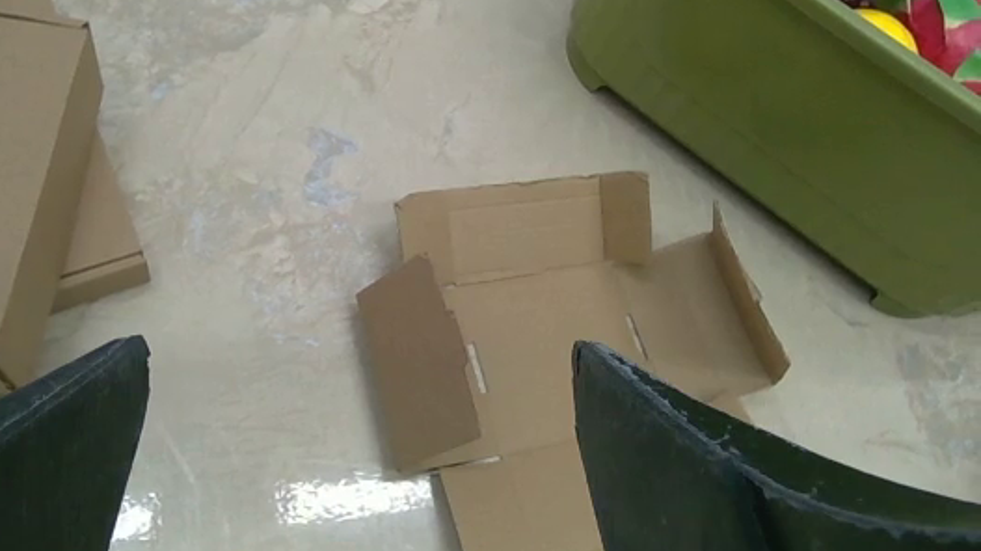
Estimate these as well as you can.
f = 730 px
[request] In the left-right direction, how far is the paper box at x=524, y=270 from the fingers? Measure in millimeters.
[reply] 88 mm to the right
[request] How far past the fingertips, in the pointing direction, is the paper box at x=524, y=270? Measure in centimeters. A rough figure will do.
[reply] Approx. 20 cm
